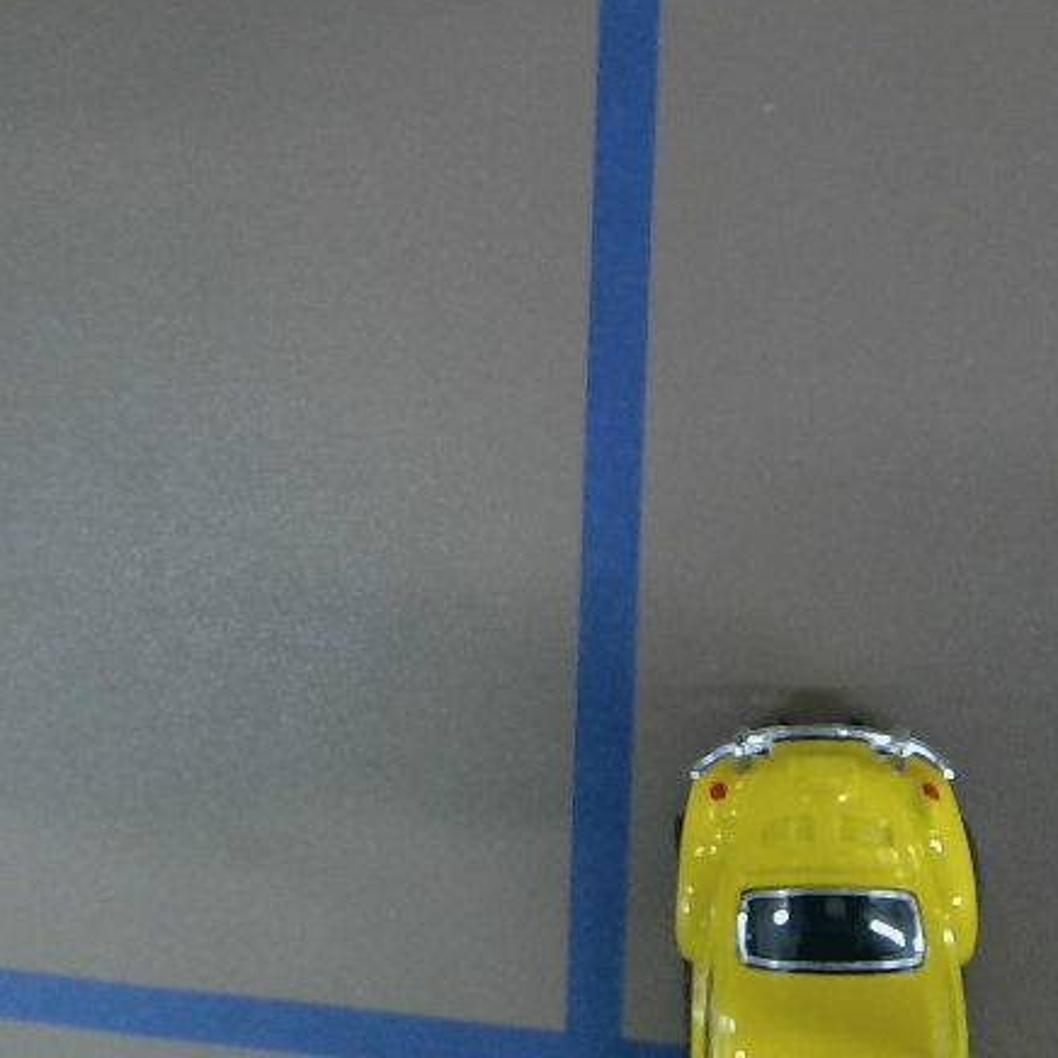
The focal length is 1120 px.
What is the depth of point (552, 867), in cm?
20.0
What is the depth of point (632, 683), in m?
0.195
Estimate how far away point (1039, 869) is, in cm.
19.0
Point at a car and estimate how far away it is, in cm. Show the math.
Location: (828, 869)
Edge pixels: (678, 890), (976, 890)
Size in the image = 976 − 678 = 298 px
Real size ≈ 4.5 cm
Distance from the camera = focal length × real size ÷ size in the image = 1120 × 4.5 ÷ 298 = 16.9 cm
